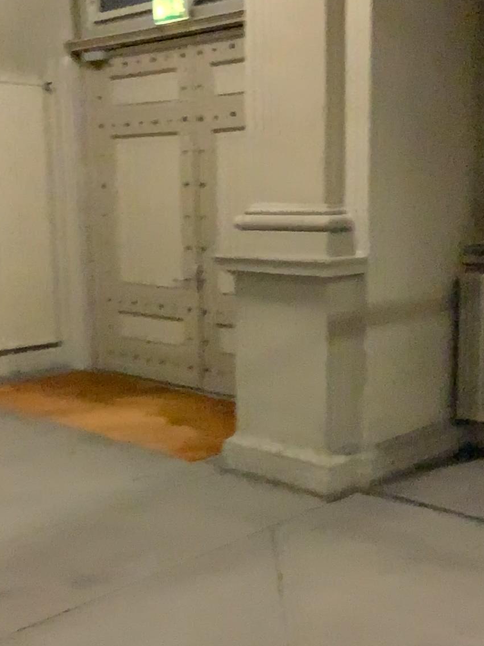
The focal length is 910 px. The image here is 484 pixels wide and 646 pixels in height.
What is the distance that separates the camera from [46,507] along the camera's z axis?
477cm

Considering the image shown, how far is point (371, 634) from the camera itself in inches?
134

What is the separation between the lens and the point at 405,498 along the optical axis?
193 inches

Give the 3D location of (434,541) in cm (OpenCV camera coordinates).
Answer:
(92, 105, 431)

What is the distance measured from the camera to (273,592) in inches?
149

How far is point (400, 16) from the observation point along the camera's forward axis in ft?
16.4

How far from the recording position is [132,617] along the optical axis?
3.57m

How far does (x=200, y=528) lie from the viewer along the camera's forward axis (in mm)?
4508

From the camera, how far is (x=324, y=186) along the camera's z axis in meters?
4.95

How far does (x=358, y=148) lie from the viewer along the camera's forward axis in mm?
4852
